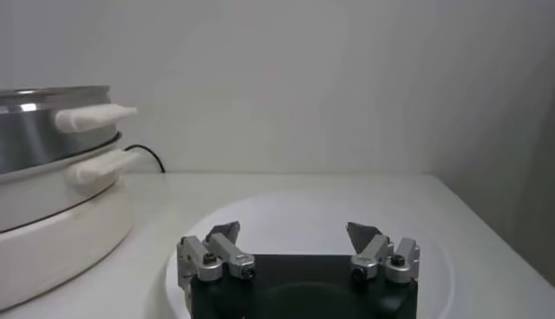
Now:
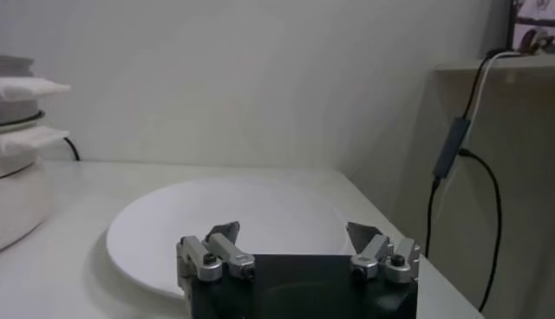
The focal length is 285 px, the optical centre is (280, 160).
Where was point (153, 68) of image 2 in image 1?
[223, 78]
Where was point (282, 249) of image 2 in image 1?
hidden
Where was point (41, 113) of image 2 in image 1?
[118, 134]
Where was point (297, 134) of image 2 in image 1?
[380, 136]
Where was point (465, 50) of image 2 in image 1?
out of view
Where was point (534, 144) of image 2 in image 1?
out of view
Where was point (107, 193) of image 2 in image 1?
[182, 208]
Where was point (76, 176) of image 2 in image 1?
[160, 188]
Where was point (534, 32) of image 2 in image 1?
out of view
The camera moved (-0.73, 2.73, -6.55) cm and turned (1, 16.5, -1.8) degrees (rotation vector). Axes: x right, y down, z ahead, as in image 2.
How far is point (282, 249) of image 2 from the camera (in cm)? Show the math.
In image 1: hidden, so can't triangulate
Depth by eye ≈ 37.7 cm
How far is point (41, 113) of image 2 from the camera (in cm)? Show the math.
In image 1: (118, 134)
Lens distortion: small
Corrected for the turn = (118, 134) rotated by (-1, -16.5, 1.8) degrees = (-15, 125)
Parallax in x = -15 − 41 = -56 px
Pixels from centre = -15 − 280 = -295 px
Depth = (focal length × move right − pixels from centre × move ahead) / parallax = (285 × (-0.73) − (-295) × (-6.55)) / (-56) = (-208.05 − 1932.25) / (-56) = -2140.3 / (-56) = 38.2 cm
